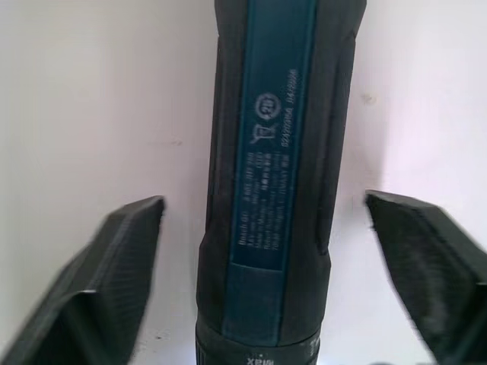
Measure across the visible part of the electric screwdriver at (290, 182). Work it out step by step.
Actual size ≈ 3.4 cm
Opposite edges: (209, 177), (336, 185)
Size in the image = √((336 - 209)² + (185 - 177)²) = 127 px
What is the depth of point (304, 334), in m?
0.08
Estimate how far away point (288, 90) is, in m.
0.07
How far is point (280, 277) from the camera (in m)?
0.08
